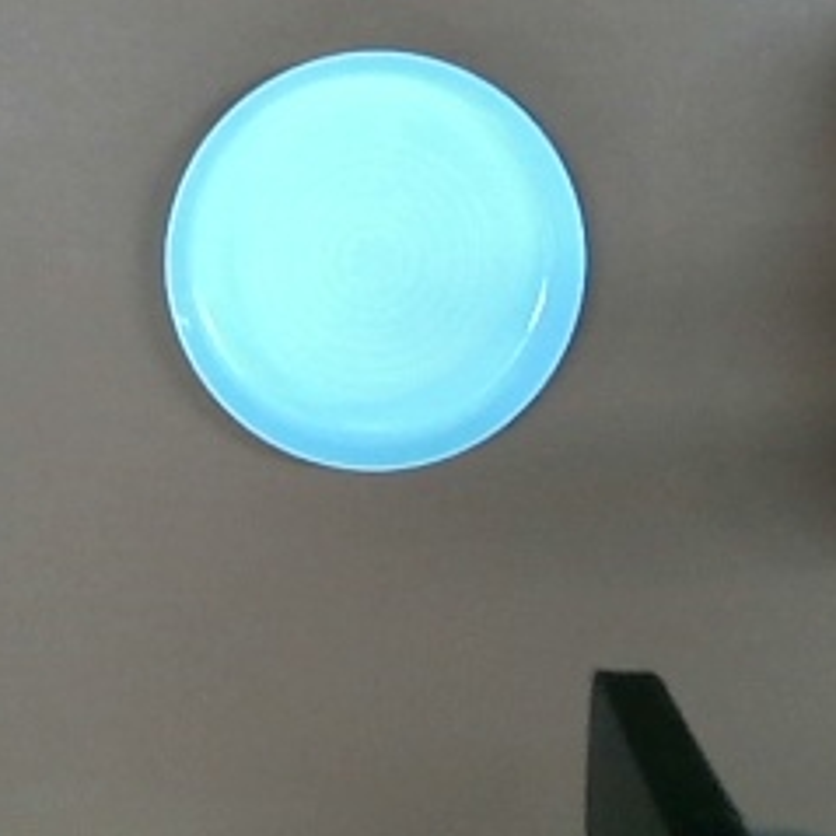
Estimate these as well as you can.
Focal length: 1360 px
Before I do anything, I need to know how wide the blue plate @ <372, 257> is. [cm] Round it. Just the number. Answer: 19
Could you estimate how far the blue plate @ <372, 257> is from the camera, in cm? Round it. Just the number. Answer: 61
